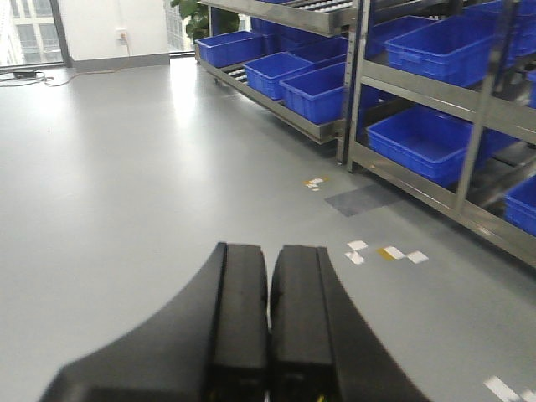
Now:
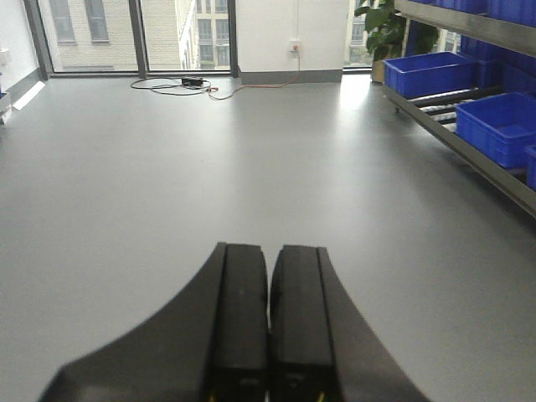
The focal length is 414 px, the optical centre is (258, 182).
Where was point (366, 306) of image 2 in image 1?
[360, 293]
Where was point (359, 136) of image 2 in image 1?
hidden
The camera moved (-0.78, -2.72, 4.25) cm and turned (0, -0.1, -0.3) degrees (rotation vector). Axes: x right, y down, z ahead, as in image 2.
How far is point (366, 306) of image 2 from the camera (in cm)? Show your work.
Match in image 1: (360, 293)
Lens distortion: small
Corrected for the turn = (360, 293) rotated by (0, 0.1, 0.3) degrees = (360, 294)
Disparity in y = 294 - 306 = -12 px
Pixels from centre = 294 - 182 = 112 px
Depth = (focal length * move down - pixels from centre * move ahead) / disparity = (414 * (-2.72) - 112 * 4.25) / (-12) = (-1126.08 - 476) / (-12) = -1602.08 / (-12) = 133.5 cm
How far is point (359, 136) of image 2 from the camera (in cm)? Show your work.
Match in image 1: hidden, so can't triangulate
Depth: about 260.2 cm
